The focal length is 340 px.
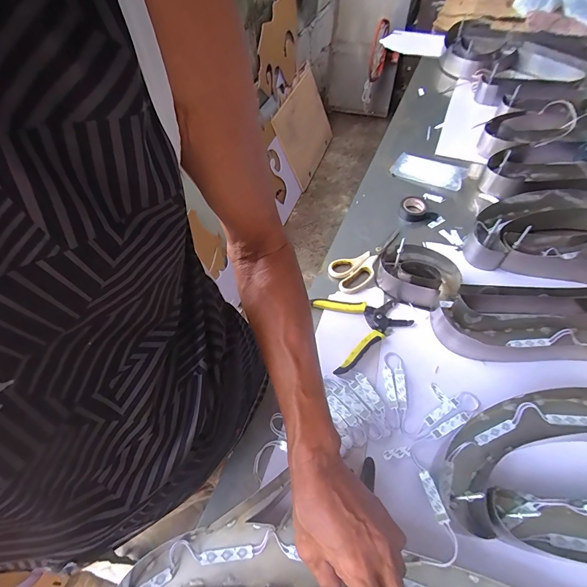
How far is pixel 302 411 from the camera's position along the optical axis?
1.069ft

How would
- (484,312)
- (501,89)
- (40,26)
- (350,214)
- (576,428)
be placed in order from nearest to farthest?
(40,26) → (576,428) → (484,312) → (350,214) → (501,89)

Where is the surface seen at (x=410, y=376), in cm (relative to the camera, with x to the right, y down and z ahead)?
(17.4, 12.3, 50.1)

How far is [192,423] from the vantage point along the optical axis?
0.911 feet

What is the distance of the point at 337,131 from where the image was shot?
261.8 cm

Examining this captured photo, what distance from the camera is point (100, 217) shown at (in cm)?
17.1

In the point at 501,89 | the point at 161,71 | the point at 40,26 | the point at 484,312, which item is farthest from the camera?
the point at 501,89

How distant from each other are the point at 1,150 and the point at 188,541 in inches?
17.07

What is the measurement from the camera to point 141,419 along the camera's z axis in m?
0.244

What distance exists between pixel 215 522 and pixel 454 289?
1.652 ft

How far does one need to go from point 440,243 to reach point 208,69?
0.575 metres

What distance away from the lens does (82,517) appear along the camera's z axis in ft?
0.780

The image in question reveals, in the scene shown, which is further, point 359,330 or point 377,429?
point 359,330

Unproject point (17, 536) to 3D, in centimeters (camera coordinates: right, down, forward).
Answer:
(-17.3, 15.2, 21.3)

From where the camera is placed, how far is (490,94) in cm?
96.8

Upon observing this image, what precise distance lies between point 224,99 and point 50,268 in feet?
0.483

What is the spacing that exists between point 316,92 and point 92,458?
2.599 meters

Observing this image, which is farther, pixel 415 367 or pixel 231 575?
pixel 415 367

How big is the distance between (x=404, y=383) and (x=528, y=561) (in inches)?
8.78

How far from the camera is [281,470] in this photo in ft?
1.451

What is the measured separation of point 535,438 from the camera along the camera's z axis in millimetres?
445

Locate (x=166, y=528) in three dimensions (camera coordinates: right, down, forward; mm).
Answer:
(-172, 318, 460)

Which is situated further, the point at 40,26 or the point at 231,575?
the point at 231,575
